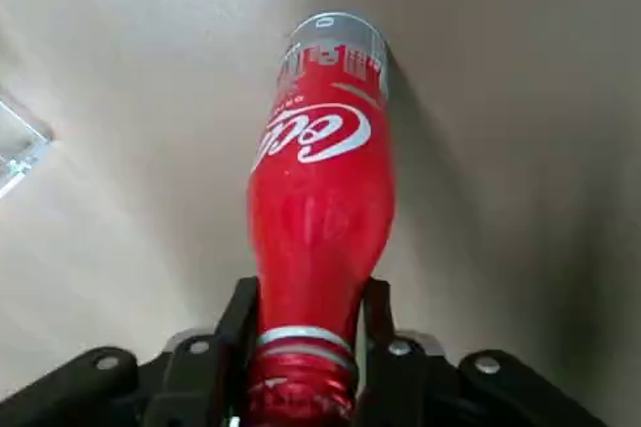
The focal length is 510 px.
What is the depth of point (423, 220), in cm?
33.1
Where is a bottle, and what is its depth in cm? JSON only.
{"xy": [320, 193], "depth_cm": 15.2}
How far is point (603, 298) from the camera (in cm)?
36.8
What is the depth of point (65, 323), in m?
0.441
